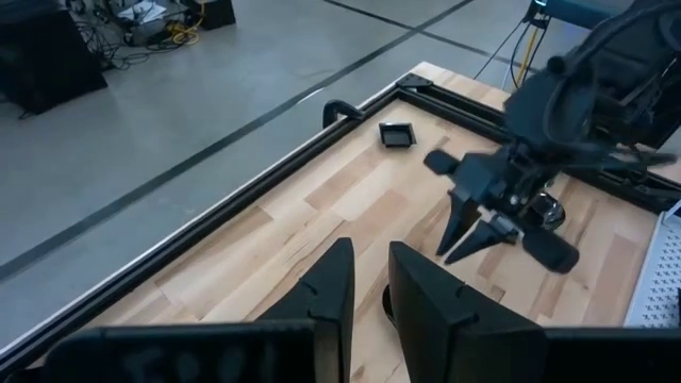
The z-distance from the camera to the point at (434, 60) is 269.2 centimetres.
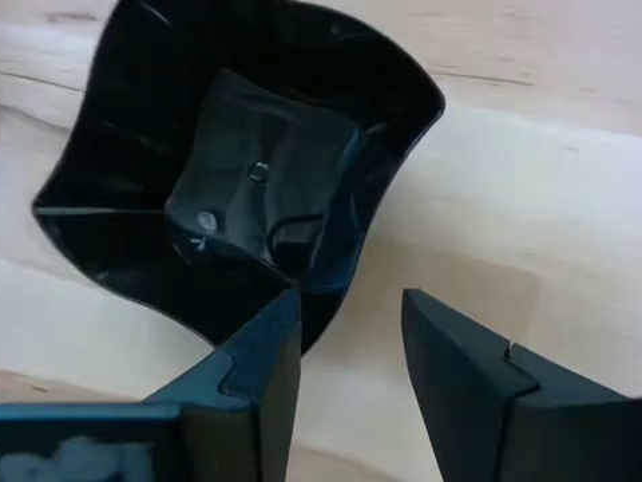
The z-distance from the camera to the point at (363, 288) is 13.6 centimetres.
